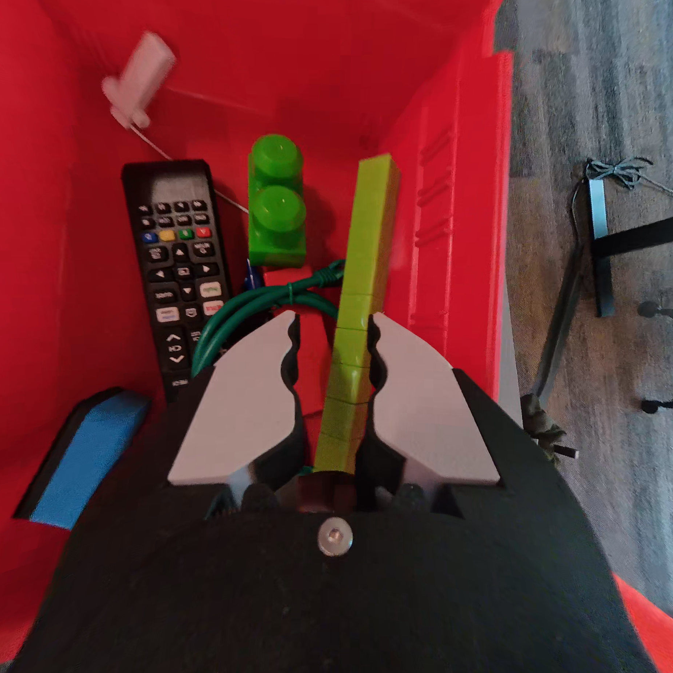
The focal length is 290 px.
**How far is the blurred white tag at 140,78 from where the picture was taken? [centimeters]**
14.8

**So how far is the blurred white tag at 140,78 from the long lime-green bar at 363,287? [centimeters]**
15.6

**Which one is more in the foreground, the red bin at 287,60 or the blue-and-black block at 87,457?**
blue-and-black block

**From where the camera stands, is the green two-stud brick at 276,207 or pixel 270,407 closer?**
pixel 270,407

**At what distance from the camera does the long lime-green bar at 363,287 appear? [centimeters]**
15.1

**Tell me the distance between the red bin at 287,60 and the black remote control at 178,264. [centimeters]**
12.5

**what's the real distance pixel 270,407 to the blue-and-black block at 87,457
[centimeters]**
10.1

